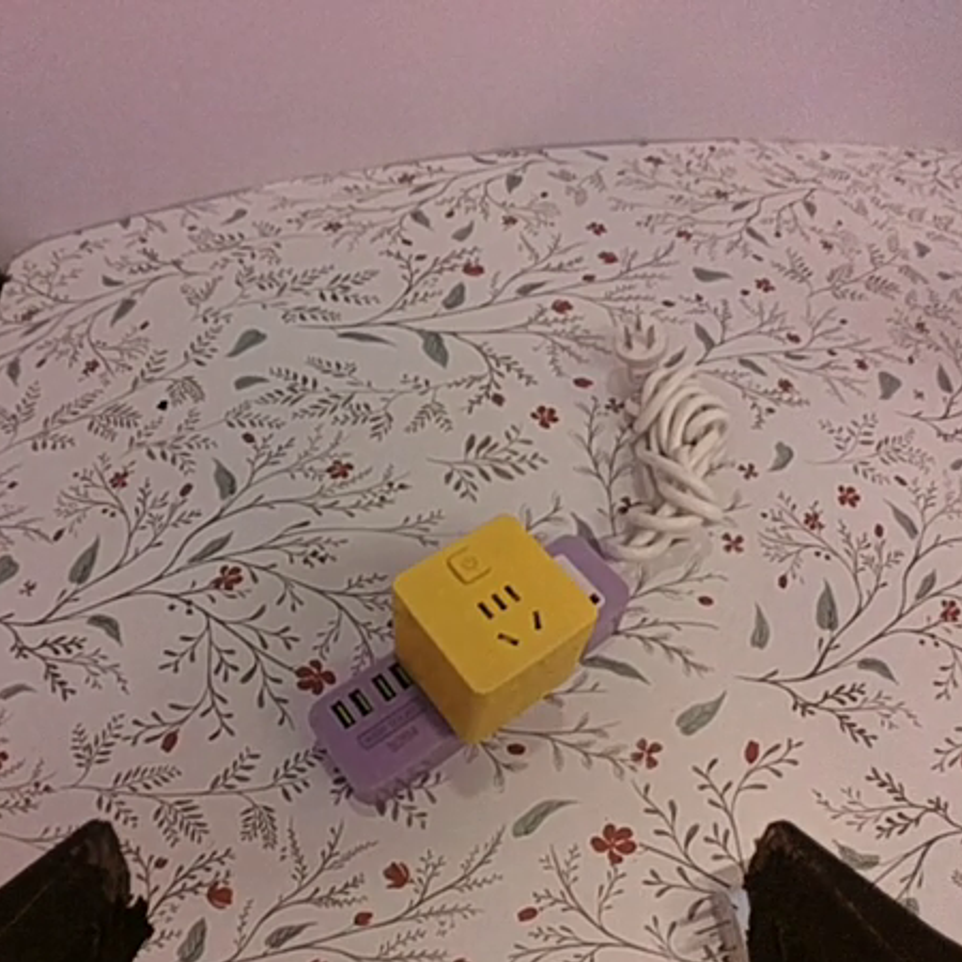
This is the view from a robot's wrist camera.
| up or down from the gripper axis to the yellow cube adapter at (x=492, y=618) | down |
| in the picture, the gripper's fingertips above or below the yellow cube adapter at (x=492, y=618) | below |
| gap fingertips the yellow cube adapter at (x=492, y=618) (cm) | 17.5 |
